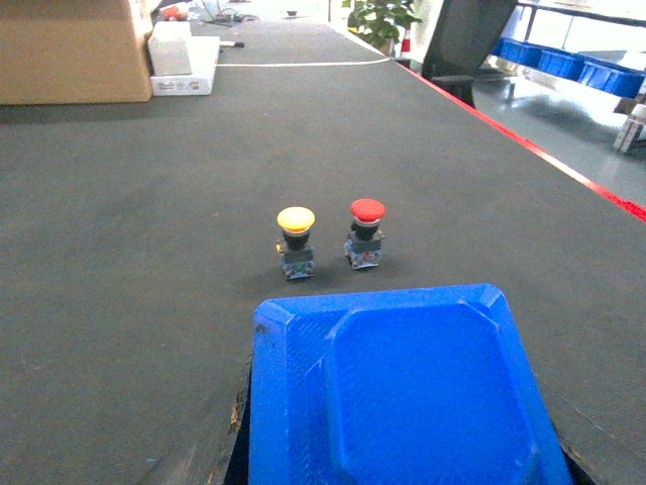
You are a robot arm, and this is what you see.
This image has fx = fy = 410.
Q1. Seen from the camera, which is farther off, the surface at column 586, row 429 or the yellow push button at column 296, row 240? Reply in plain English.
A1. Farther: the yellow push button at column 296, row 240

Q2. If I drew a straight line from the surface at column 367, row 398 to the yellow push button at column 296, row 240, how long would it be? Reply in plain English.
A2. I get 38.0 centimetres.

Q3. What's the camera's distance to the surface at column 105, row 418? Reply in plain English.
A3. Somewhere near 32.8 centimetres.

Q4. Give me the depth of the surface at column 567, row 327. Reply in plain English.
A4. Maybe 42.4 centimetres.

